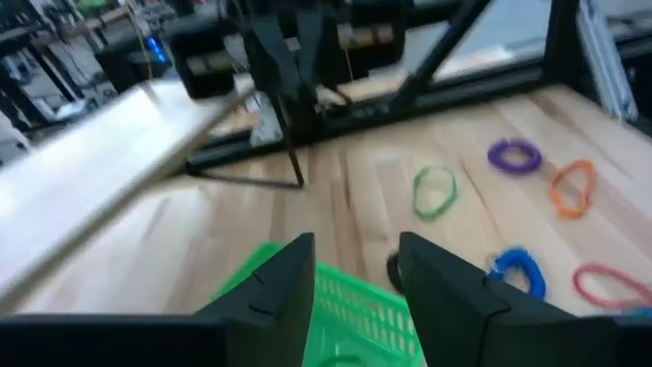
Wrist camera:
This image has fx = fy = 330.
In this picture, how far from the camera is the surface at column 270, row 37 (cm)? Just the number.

24.0

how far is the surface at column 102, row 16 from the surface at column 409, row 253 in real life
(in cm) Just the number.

560.0

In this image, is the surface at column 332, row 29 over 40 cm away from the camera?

no

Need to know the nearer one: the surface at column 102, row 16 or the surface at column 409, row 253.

surface at column 409, row 253

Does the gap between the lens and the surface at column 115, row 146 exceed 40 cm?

no

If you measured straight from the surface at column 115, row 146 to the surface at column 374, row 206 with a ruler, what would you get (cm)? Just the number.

25.3

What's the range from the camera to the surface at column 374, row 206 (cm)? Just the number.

36.2

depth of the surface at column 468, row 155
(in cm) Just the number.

38.7

